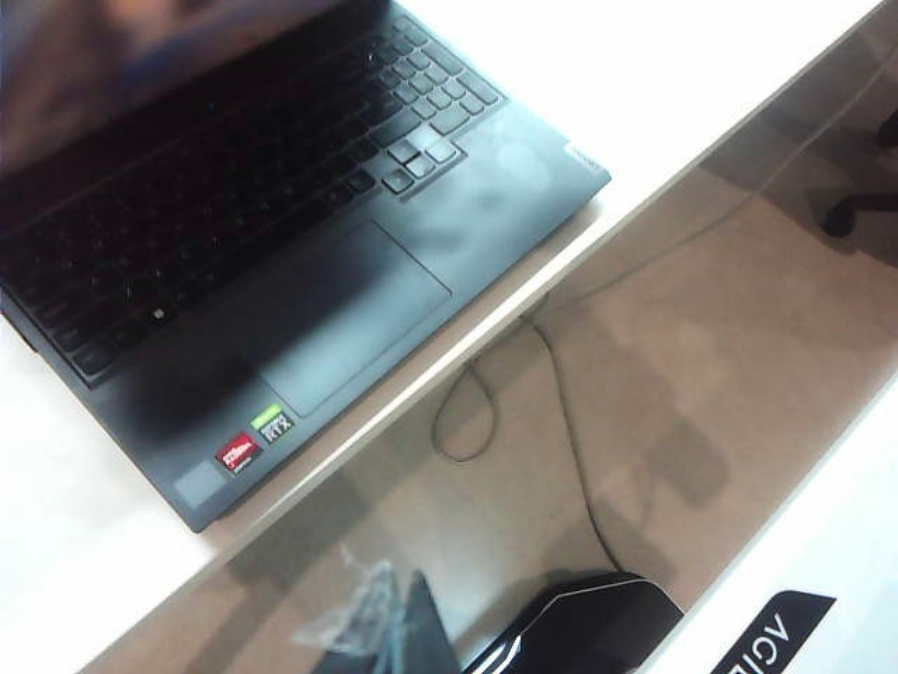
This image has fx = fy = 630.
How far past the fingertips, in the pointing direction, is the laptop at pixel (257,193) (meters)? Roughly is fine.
0.34 m in the pointing direction.
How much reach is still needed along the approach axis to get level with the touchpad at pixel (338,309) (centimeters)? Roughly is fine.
Looks like 28 cm.
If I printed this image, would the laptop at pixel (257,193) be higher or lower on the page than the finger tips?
In the image, the laptop at pixel (257,193) appears higher than the finger tips.
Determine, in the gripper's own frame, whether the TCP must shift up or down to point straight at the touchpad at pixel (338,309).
Move down.
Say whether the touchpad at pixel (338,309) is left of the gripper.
yes
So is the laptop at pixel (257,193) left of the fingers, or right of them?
Left, judging by the image.
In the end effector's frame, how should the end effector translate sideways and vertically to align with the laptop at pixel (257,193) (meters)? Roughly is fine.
It's 0.13 m left and 0.04 m down.
